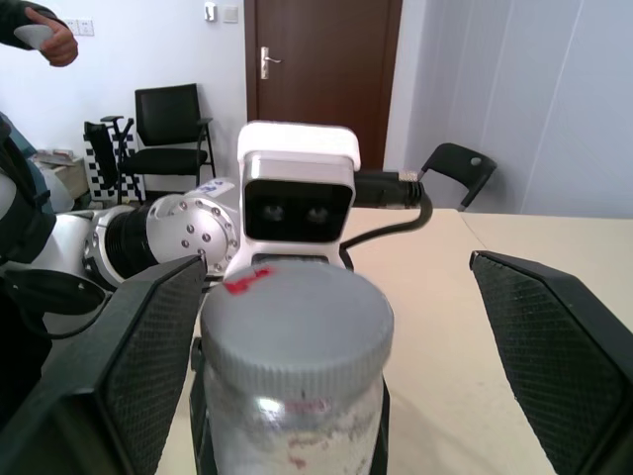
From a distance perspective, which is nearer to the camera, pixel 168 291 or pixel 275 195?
pixel 168 291

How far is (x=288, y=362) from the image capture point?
0.076m

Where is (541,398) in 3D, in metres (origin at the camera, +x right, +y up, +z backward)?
(0.043, -0.031, -0.073)

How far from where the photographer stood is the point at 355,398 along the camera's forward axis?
0.273ft

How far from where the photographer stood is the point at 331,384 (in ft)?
0.253

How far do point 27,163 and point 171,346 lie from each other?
0.265 meters

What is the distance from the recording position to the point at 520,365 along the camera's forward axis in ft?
0.260

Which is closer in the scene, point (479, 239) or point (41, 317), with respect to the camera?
point (41, 317)

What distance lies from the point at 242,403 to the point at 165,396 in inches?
0.62

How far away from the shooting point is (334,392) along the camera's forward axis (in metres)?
0.078

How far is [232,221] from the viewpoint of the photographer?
0.851 ft

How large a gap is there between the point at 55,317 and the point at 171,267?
344 mm

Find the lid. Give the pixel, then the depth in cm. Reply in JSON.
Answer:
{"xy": [292, 317], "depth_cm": 8.8}

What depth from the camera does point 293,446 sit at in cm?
8.0

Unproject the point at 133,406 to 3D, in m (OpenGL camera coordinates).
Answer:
(-0.028, -0.028, -0.061)

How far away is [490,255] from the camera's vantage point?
0.094 m

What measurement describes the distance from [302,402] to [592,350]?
51mm

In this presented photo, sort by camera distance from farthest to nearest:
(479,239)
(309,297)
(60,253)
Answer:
1. (479,239)
2. (60,253)
3. (309,297)
